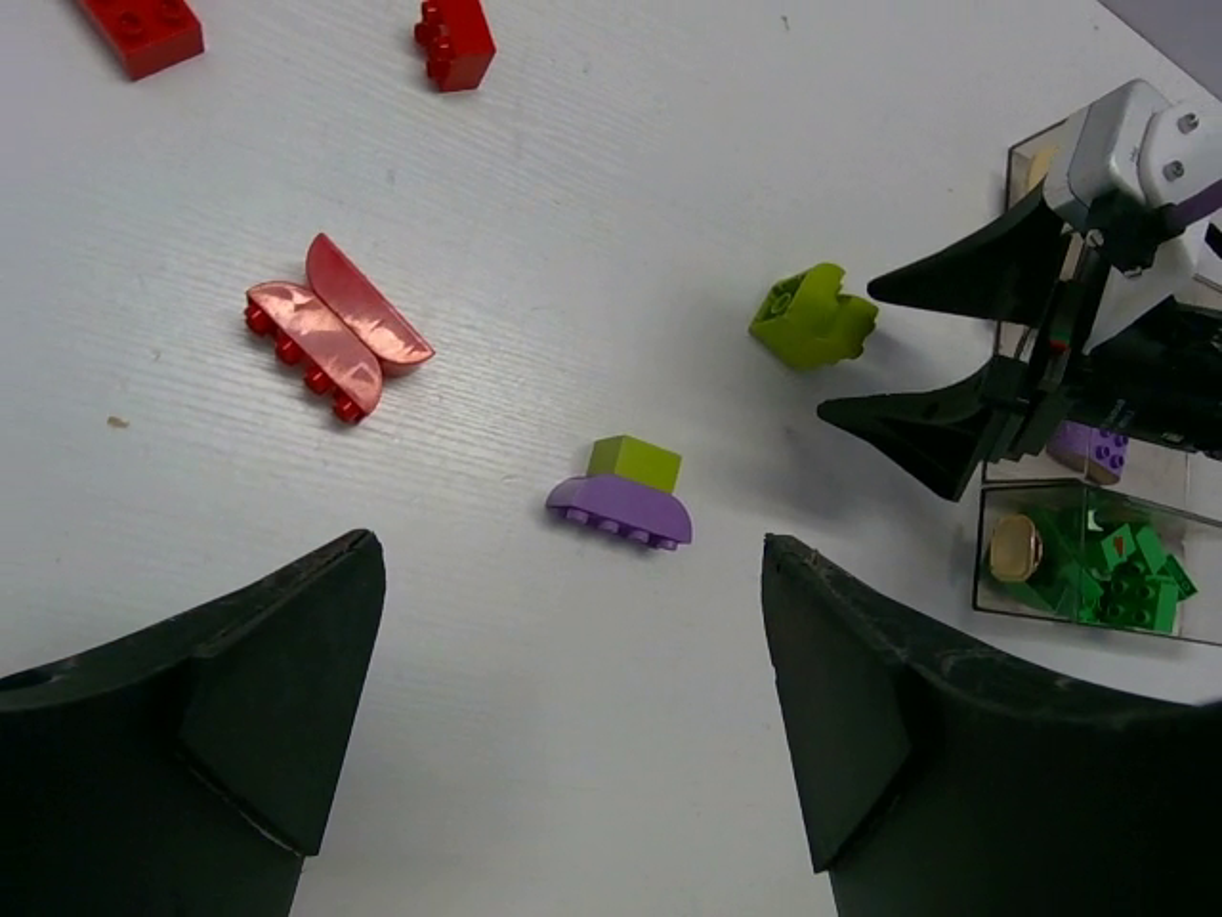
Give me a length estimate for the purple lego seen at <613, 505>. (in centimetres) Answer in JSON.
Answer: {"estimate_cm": 6.6}
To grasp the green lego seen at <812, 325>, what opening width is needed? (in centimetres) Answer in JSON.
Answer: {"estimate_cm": 5.7}
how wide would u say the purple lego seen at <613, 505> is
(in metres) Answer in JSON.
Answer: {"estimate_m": 0.025}
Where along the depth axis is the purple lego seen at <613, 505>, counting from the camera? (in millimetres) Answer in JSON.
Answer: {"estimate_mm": 335}
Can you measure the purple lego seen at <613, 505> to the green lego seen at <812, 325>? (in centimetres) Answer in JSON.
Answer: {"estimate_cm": 14.5}
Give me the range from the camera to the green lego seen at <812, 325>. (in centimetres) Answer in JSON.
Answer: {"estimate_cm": 38.5}
